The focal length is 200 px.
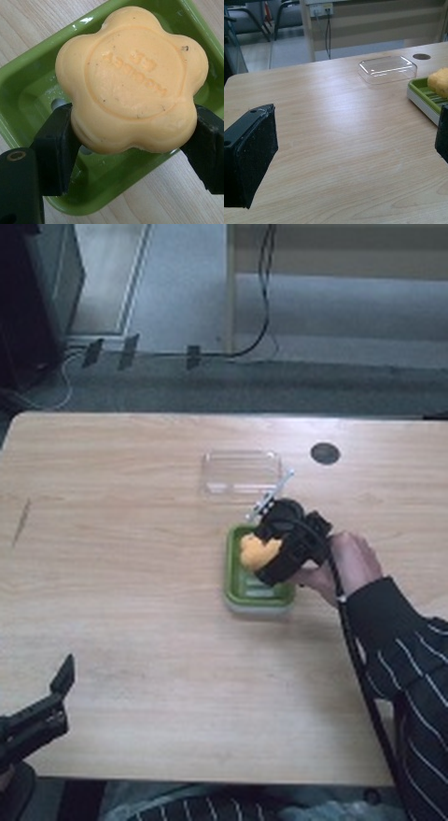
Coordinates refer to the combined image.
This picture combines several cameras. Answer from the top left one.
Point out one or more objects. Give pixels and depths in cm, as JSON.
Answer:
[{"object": "orange flower-shaped soap bar", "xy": [132, 78], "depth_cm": 6.3}]

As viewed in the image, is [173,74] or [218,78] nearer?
[173,74]

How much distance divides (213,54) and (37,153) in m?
0.100

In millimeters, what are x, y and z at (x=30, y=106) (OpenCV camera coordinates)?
(-50, -3, 125)

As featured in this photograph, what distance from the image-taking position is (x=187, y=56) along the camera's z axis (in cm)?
6.4

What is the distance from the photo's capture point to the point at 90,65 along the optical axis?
0.064 m

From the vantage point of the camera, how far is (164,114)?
63 millimetres

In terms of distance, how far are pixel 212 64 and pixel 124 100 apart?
7.6cm

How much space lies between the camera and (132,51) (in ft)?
0.210

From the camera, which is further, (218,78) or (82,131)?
(218,78)

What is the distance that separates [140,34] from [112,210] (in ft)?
0.394

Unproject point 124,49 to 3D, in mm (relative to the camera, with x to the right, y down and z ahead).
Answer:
(4, -20, 64)

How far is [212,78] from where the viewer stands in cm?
11.8

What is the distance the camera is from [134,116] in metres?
0.063

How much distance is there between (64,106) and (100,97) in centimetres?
3.5

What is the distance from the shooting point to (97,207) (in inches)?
3.99

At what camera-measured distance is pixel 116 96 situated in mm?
63

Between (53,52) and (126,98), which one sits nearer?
(126,98)
